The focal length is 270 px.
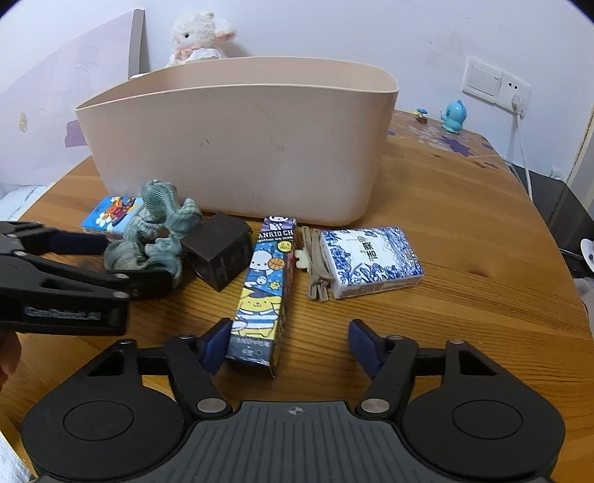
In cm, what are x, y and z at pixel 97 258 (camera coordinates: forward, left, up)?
(20.4, 17.8, 0.3)

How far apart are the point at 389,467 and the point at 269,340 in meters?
0.099

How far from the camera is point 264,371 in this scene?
0.148 metres

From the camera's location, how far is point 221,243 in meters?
0.174

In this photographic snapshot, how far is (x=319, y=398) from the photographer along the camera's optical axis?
0.138 metres

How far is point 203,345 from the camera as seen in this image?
9.8 cm

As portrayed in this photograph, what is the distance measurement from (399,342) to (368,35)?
60.2 cm

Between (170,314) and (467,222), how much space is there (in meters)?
0.287

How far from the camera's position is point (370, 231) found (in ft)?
0.634

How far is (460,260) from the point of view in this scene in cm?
21.1

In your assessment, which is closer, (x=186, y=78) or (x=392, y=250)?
(x=392, y=250)

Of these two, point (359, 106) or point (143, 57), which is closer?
point (359, 106)

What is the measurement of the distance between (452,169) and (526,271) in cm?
18.8

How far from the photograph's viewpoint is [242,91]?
14.0 centimetres

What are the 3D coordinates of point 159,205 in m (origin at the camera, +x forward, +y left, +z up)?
(0.179, 0.097, 0.040)

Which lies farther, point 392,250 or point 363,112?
point 392,250

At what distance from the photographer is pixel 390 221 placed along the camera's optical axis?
0.792 feet
